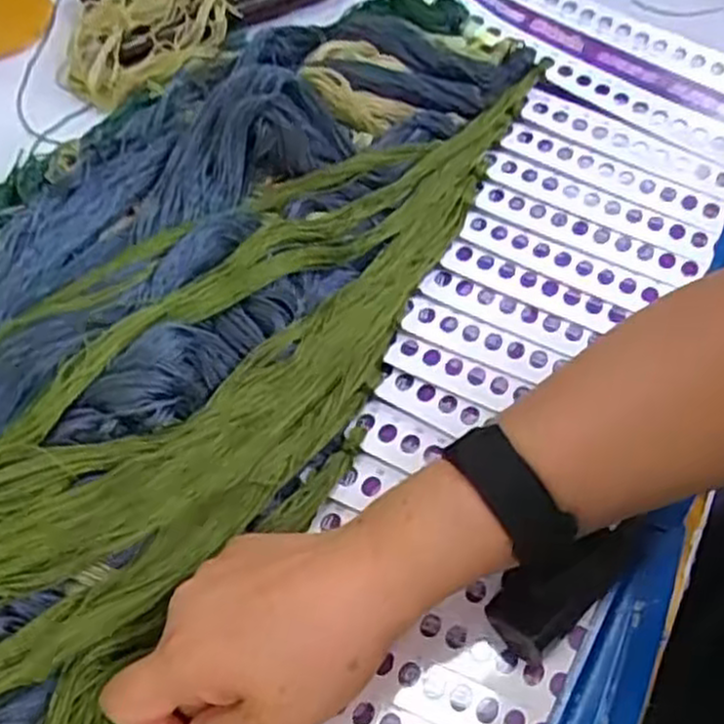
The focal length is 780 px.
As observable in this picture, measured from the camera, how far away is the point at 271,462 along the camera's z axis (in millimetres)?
380

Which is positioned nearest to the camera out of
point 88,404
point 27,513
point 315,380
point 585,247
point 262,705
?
point 262,705

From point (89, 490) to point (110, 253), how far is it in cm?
14.0

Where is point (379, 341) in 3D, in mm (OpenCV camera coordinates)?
(10, -7, 429)

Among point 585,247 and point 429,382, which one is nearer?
point 429,382

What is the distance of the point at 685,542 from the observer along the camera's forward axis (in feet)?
1.22

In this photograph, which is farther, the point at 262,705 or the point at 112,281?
the point at 112,281

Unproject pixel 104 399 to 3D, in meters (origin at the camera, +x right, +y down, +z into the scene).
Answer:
(-0.114, 0.020, 0.364)

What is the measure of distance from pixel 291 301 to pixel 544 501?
17.5 cm

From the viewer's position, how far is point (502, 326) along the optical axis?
44.5cm

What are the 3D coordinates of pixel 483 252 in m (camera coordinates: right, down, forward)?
(0.072, -0.060, 0.471)

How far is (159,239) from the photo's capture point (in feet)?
1.39

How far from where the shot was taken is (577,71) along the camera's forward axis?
54.0cm

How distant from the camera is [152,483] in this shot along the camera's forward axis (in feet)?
1.16

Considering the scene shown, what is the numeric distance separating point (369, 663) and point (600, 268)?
10.77 inches

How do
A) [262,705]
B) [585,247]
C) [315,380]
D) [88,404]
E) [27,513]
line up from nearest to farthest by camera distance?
[262,705]
[27,513]
[88,404]
[315,380]
[585,247]

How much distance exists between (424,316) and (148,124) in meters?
0.19

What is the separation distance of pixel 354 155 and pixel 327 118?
2.3 centimetres

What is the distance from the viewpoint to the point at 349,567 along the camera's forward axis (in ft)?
0.97

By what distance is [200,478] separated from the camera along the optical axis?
0.36 metres

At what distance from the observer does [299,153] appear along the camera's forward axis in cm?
44.4

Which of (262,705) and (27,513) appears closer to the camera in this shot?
(262,705)

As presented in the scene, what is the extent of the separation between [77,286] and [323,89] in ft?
0.55
